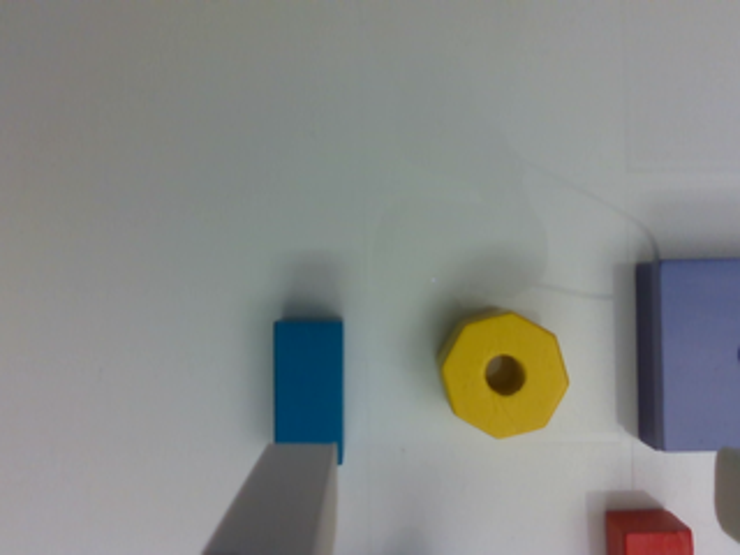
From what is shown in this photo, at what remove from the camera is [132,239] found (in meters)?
0.325

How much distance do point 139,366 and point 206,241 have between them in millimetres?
65

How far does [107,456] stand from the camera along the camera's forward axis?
12.84 inches

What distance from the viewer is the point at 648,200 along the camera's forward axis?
1.050 ft

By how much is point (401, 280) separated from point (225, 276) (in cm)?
8.0

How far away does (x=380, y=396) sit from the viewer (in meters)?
0.323

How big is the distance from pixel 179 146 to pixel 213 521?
17.1 cm

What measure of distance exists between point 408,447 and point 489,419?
47mm

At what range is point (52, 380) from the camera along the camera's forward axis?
32.6 cm

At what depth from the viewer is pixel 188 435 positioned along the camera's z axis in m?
0.325

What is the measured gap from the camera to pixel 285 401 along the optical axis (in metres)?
0.297

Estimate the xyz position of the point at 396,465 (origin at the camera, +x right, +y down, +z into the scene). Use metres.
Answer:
(0.011, 0.087, 0.323)

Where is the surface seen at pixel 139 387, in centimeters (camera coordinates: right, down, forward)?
(-10.6, 5.1, 32.6)

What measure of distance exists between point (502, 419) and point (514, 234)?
83 mm

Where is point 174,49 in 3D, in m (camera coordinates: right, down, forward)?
(-0.089, -0.102, 0.324)

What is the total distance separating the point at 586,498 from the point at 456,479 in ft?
0.192

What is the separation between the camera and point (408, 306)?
1.058 ft

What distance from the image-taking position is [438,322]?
0.322 meters
